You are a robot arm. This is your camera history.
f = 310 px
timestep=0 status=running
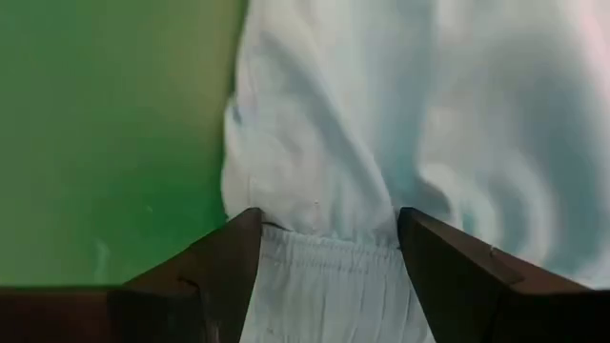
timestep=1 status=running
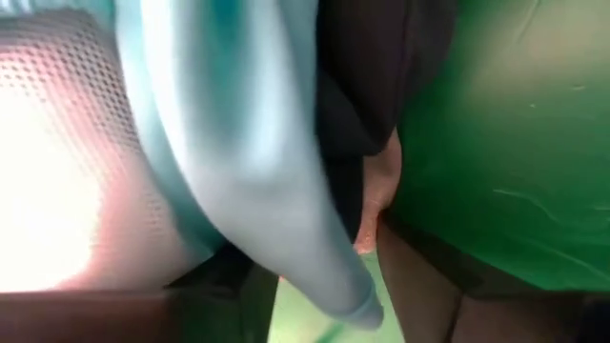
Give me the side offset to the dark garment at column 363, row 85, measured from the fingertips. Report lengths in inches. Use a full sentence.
To line the gripper up with the dark garment at column 363, row 85, it needs to move 0.2 inches to the right.
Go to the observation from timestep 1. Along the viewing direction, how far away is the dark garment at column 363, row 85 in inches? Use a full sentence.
From the lens, the dark garment at column 363, row 85 is about 3.3 inches away.
